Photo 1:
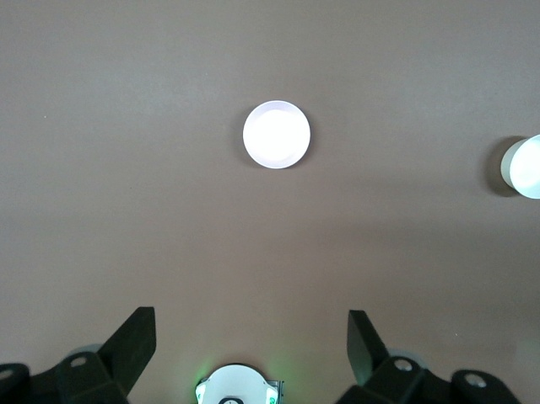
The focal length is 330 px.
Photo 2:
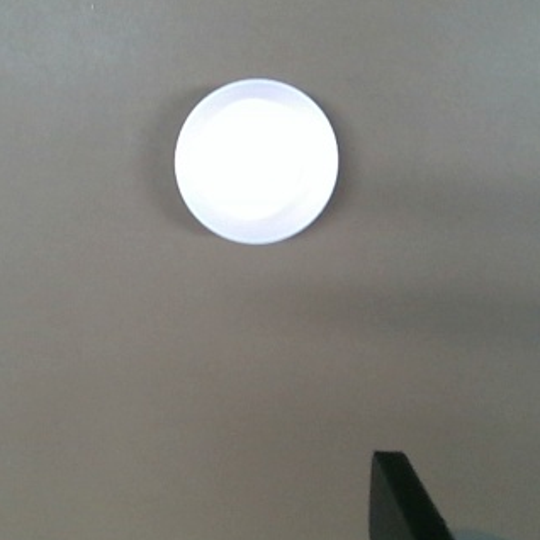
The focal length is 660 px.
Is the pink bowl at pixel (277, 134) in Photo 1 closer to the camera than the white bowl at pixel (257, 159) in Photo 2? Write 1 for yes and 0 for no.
0
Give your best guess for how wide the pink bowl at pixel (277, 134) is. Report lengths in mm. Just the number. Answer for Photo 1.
127
